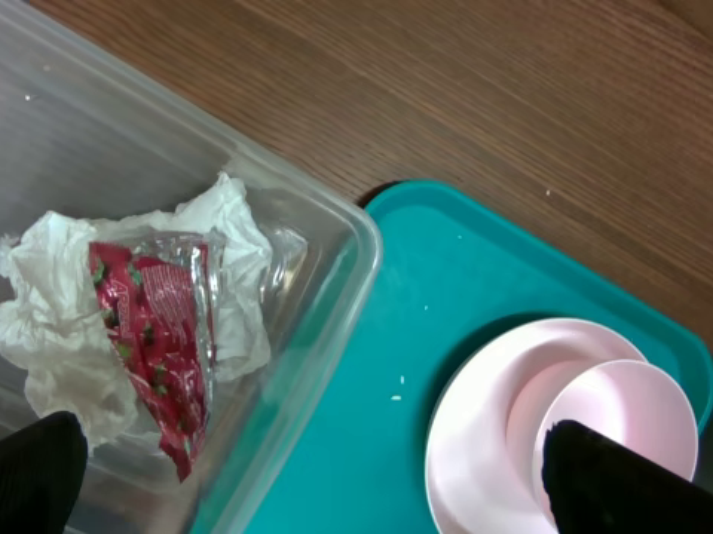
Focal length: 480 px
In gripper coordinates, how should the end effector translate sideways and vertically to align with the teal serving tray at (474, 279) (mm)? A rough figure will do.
right: 108, down: 79
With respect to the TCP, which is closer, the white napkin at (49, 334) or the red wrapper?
red wrapper
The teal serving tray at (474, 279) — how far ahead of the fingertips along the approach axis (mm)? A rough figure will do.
222
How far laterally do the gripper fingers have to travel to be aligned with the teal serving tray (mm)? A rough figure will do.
right: 108
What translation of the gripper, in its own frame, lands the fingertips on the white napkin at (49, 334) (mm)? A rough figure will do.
left: 137, down: 67, forward: 135
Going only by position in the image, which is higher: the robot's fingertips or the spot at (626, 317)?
the spot at (626, 317)
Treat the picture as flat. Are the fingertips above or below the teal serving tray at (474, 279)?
below
